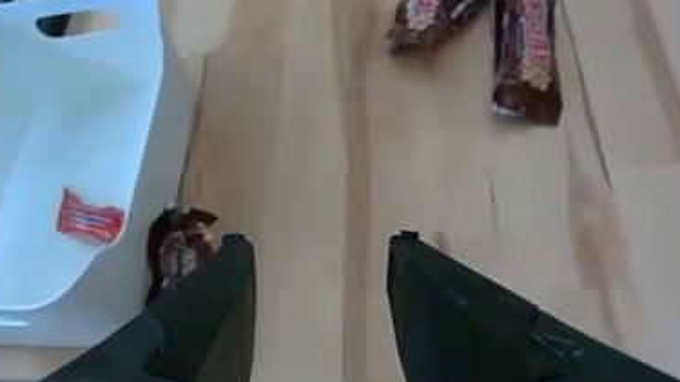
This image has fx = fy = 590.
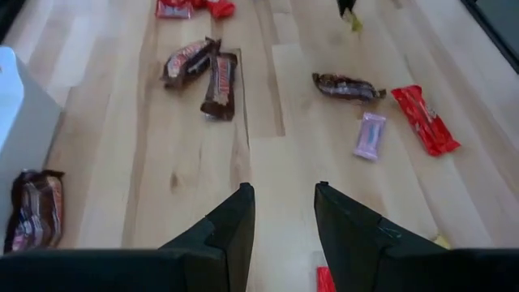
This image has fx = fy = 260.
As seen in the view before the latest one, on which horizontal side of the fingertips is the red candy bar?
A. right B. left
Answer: B
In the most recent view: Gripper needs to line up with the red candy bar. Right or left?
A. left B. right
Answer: B
